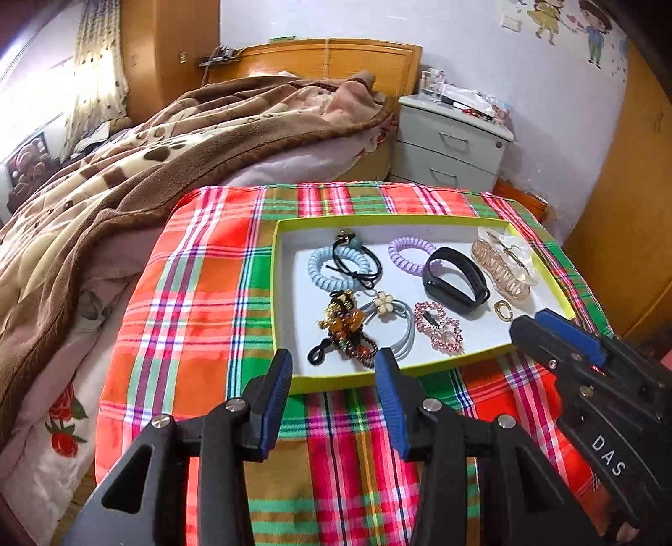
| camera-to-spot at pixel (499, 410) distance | 15.1 cm |
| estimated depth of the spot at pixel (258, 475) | 12.3 cm |
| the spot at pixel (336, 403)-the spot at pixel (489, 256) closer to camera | the spot at pixel (336, 403) |
